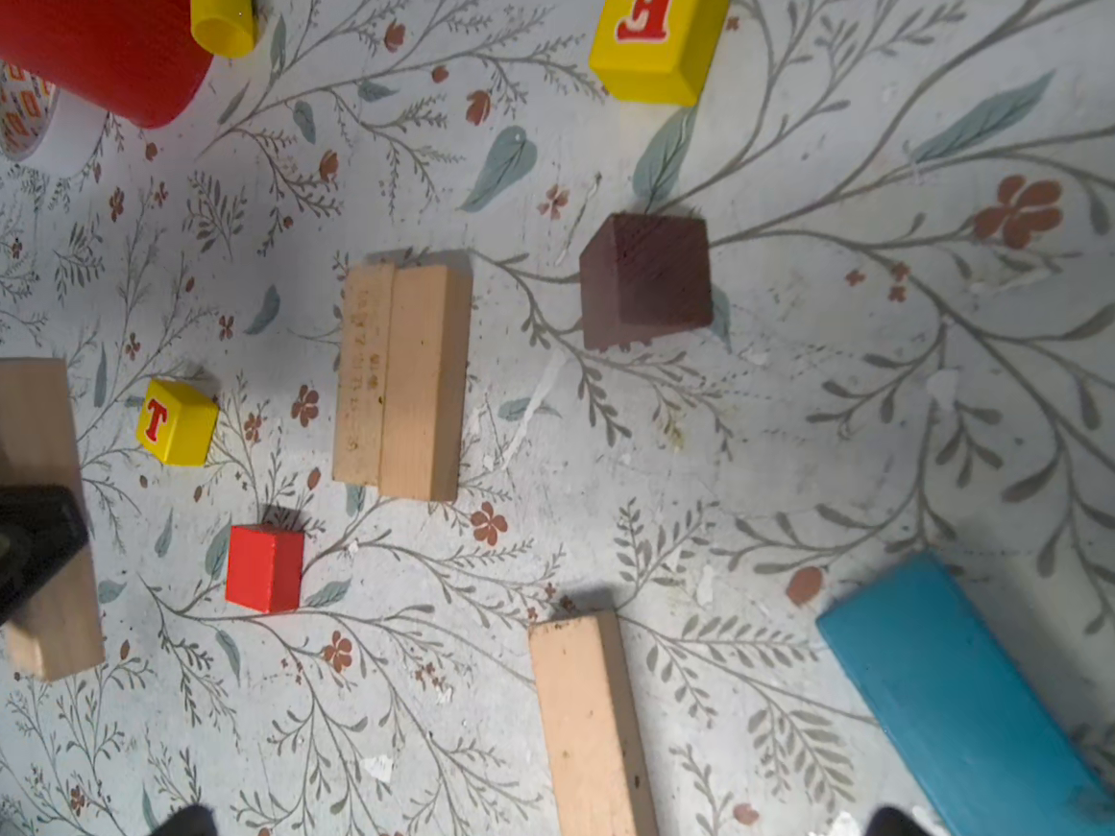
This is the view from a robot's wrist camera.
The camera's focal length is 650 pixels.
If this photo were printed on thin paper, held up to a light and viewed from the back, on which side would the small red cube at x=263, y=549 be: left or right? Right
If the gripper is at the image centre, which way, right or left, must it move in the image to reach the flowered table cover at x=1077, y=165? Right
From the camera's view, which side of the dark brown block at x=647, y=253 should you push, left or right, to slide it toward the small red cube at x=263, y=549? Right
